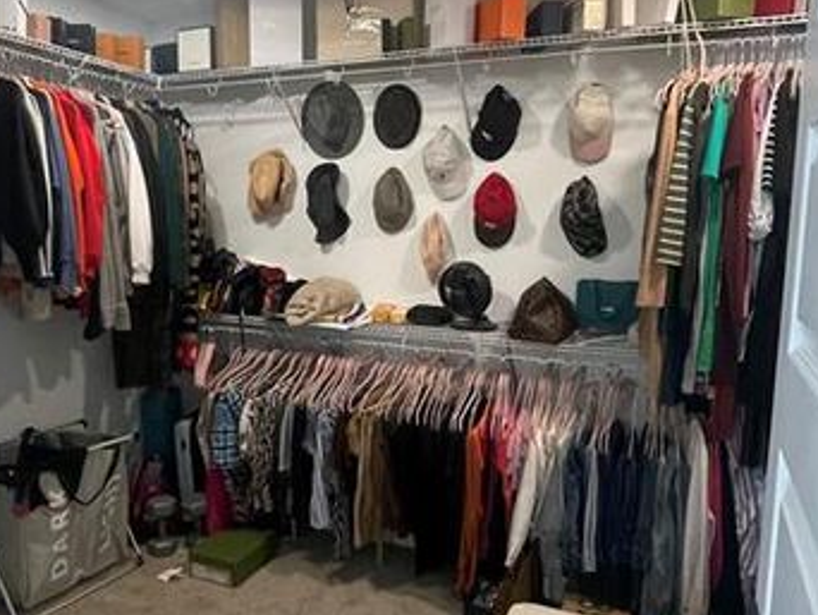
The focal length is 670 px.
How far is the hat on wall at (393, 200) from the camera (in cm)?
300.0
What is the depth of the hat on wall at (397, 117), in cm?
294.1
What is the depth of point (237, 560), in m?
2.887
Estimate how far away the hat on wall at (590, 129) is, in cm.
258.0
